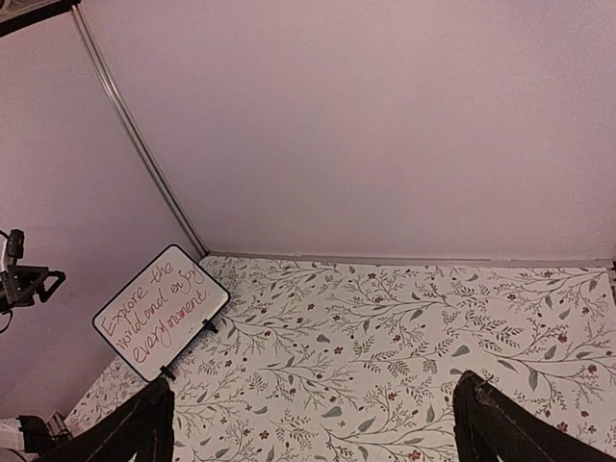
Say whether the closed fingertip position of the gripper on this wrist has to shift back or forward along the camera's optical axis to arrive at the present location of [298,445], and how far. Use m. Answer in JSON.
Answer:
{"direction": "forward", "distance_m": 0.337}

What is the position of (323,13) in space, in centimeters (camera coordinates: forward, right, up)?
(46.4, 2.4, 35.7)

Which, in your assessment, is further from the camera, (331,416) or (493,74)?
(331,416)

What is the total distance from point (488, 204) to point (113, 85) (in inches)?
40.30

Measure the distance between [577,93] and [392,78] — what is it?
0.30 metres

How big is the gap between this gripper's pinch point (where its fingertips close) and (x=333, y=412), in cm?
43.8

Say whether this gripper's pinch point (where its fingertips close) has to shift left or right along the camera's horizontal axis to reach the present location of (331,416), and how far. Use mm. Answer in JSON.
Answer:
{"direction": "right", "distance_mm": 33}

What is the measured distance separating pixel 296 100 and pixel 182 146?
40.0 cm

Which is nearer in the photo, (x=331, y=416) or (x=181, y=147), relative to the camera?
(x=331, y=416)

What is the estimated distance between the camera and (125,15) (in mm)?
624

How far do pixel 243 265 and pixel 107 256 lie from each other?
412 millimetres

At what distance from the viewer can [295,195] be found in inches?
29.65

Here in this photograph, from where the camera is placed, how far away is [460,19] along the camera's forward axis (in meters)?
0.38

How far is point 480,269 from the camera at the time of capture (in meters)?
0.58

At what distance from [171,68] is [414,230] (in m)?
0.67

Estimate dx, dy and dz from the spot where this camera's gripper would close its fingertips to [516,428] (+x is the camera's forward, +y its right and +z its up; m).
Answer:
(-0.038, 0.046, 0.006)

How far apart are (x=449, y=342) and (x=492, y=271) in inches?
6.99

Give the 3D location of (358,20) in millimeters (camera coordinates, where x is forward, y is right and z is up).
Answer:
(448, 78, 333)

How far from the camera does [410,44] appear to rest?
1.436ft

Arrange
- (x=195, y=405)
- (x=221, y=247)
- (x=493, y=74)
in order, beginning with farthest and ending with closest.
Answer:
(x=221, y=247) > (x=195, y=405) > (x=493, y=74)

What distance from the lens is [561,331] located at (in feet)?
1.31

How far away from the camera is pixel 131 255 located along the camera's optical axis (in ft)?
2.95

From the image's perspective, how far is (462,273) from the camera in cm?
59.5

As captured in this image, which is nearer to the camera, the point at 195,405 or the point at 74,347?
the point at 195,405

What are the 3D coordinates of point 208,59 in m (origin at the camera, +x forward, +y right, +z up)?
(0.619, -0.217, 0.366)

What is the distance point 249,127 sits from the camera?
0.69 meters

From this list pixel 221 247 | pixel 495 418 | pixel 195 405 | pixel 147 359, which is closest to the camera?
pixel 495 418
